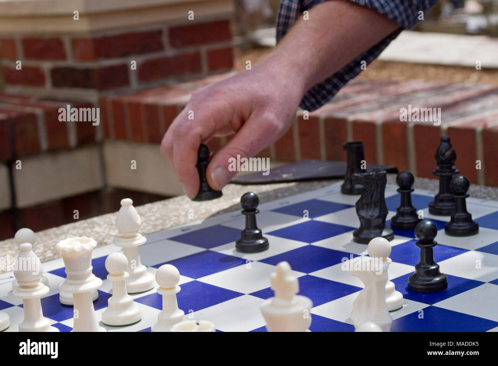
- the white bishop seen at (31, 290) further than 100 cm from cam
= No.
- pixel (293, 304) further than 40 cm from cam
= Yes.
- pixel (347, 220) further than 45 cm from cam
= Yes.
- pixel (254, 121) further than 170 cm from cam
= No.
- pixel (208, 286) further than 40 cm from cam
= Yes.
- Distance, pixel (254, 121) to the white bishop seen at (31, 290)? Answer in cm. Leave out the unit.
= 29.3
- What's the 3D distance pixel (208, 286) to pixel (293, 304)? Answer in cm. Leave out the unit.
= 19.9
